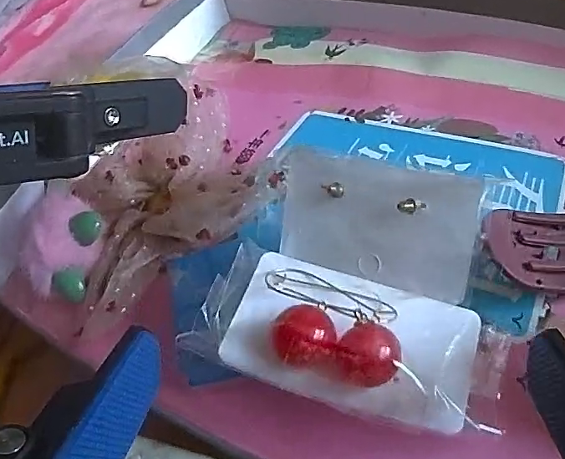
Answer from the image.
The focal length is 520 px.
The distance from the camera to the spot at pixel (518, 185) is 18.1 centimeters.
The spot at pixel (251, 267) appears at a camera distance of 16.0 centimeters.
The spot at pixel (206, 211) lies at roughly 17.9 centimeters from the camera.
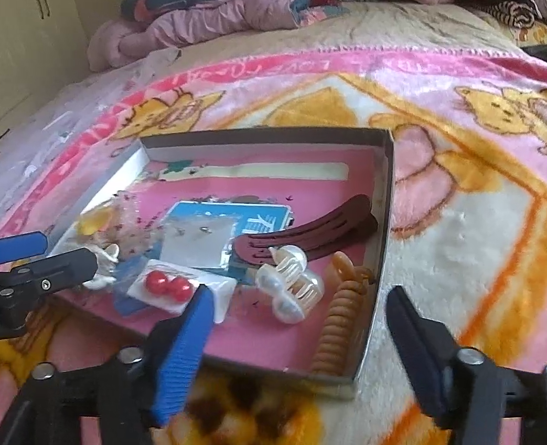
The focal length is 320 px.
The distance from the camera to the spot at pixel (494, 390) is 5.2 centimeters.
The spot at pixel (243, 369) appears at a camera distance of 15.0 centimeters.
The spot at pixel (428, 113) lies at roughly 35.4 centimeters from the camera.
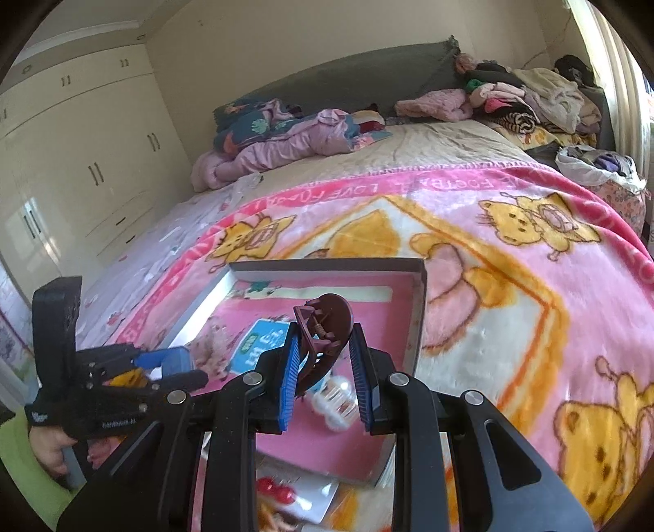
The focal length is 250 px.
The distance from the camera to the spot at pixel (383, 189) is 54.3 centimeters.
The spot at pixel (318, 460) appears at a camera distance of 15.9 centimeters.
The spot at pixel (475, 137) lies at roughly 77.0 centimeters from the camera.
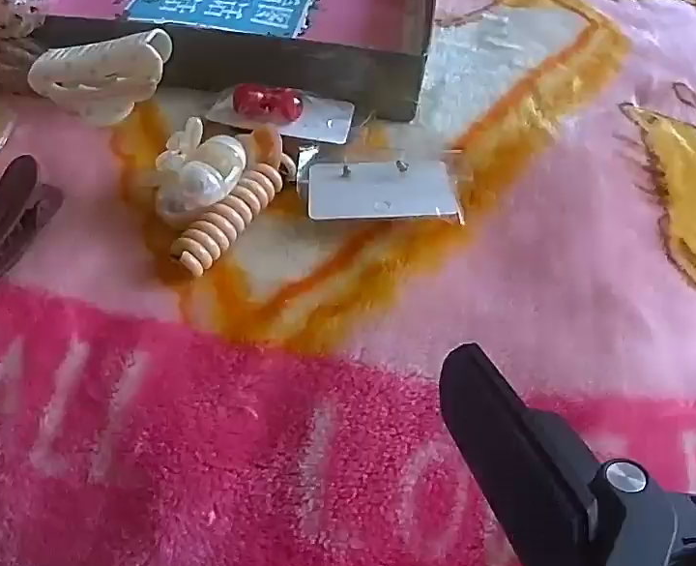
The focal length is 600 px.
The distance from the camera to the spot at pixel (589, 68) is 36.5 centimeters.
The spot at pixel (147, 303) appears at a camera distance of 22.3 centimeters.
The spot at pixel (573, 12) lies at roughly 43.2 centimeters from the camera.
